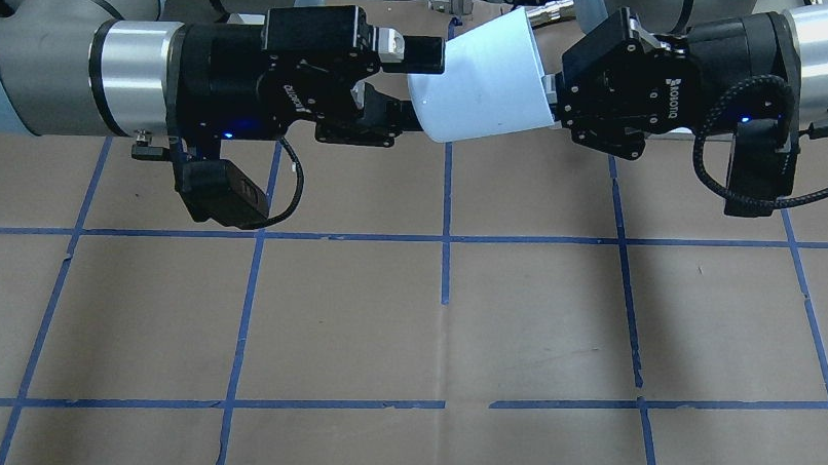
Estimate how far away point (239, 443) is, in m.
0.816
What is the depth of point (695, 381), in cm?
88.1
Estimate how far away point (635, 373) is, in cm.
88.1
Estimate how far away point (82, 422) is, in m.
0.823
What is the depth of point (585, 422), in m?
0.848
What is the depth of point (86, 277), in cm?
91.3
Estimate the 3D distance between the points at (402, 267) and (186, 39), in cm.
50.4
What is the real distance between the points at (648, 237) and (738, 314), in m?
0.158
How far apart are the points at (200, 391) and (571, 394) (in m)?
0.439
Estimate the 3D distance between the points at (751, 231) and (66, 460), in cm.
89.9
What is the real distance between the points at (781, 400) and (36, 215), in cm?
99.2
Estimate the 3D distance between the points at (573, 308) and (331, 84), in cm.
54.0
